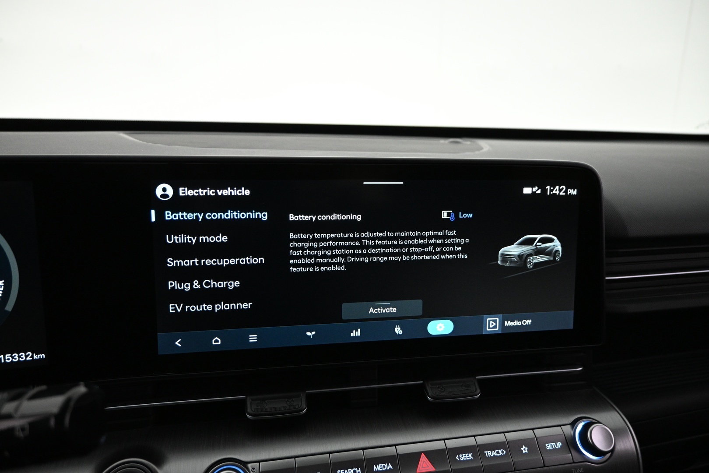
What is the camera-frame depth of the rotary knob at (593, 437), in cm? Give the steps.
Opposite edges: (574, 438), (614, 438)
Real size parallel to the image plane: about 2.7 cm
Size in pixels = 614 - 574 = 40 px
Focal length: about 470 px
Depth = focal length * real size / size in pixels = 470 * 2.7 / 40 = 31.7 cm
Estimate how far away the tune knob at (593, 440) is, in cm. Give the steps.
Opposite edges: (593, 420), (593, 460)
Real size parallel to the image plane: about 2.8 cm
Size in pixels = 460 - 420 = 40 px
Depth = focal length * real size / size in pixels = 470 * 2.8 / 40 = 32.9 cm
